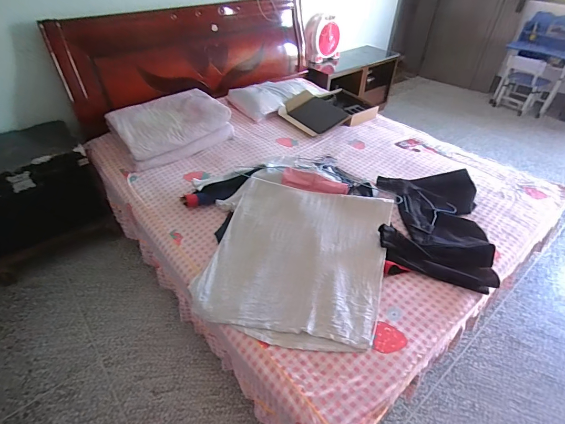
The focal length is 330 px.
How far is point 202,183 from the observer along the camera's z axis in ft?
5.24

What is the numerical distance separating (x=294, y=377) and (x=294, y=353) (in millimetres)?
71

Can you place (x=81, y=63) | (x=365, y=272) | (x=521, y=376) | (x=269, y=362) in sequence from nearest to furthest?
1. (x=269, y=362)
2. (x=365, y=272)
3. (x=521, y=376)
4. (x=81, y=63)

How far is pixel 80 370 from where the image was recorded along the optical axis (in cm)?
151.4

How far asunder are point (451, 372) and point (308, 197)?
39.84 inches

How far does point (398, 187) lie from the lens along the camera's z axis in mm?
1597

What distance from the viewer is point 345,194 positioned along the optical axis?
148.0 centimetres

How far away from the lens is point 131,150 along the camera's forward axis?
1.73 m

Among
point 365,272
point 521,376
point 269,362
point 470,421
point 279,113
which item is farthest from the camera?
point 279,113

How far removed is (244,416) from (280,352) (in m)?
0.51

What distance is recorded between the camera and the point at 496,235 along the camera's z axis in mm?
1445

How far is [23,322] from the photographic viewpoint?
1.75 meters

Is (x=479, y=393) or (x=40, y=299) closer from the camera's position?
(x=479, y=393)

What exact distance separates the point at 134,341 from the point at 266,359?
3.000ft

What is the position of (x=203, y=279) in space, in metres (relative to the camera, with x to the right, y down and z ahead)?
(-0.303, 0.255, 1.247)

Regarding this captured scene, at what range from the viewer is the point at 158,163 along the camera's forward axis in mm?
1777

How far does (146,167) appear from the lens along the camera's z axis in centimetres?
175.2

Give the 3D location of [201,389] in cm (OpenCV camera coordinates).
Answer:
(-35.6, 77.7, 143.4)

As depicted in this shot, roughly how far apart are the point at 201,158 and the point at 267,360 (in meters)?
1.20

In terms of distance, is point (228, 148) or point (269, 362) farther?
point (228, 148)

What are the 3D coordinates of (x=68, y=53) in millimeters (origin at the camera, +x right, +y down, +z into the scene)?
(-1088, -801, 1649)

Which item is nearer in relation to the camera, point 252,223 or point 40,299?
point 252,223

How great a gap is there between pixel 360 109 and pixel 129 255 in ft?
5.86
